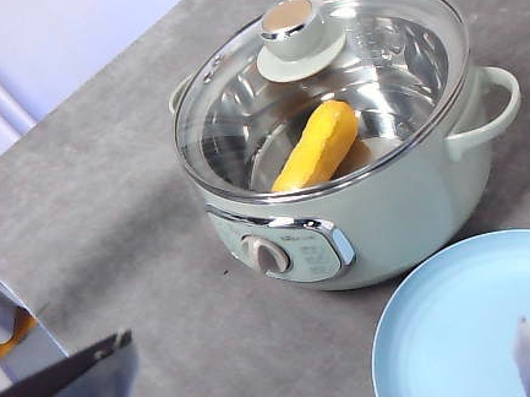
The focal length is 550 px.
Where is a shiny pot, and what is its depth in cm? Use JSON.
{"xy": [380, 47], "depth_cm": 47.1}
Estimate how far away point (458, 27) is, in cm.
39.6
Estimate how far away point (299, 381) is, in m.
0.435
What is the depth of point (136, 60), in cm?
83.1
